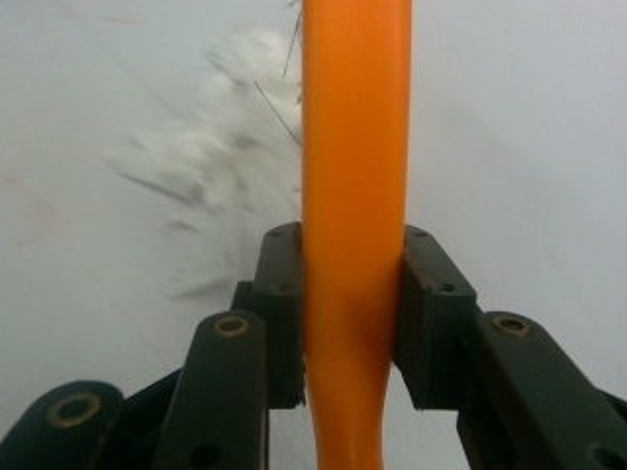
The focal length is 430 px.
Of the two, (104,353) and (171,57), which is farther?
(171,57)

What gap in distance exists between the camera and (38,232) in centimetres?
21.5

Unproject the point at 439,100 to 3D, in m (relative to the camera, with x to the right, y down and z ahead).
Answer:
(0.075, -0.080, 0.255)

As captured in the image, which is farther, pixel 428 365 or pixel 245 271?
pixel 245 271

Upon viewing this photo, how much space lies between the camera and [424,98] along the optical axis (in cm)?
25.4

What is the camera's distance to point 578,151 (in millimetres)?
247

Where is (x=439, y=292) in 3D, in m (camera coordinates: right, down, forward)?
(0.022, 0.010, 0.076)

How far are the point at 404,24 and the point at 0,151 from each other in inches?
9.60

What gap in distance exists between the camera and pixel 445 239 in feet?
0.730

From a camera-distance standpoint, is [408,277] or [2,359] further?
[2,359]

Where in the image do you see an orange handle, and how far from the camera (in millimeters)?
(353, 177), 86 millimeters

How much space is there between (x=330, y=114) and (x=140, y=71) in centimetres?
21.9

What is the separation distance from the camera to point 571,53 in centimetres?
27.5

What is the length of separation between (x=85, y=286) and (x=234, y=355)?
17.3cm

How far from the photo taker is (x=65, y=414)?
57 mm

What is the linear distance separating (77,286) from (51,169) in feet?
0.236

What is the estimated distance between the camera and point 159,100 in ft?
0.818

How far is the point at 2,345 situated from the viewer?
193mm
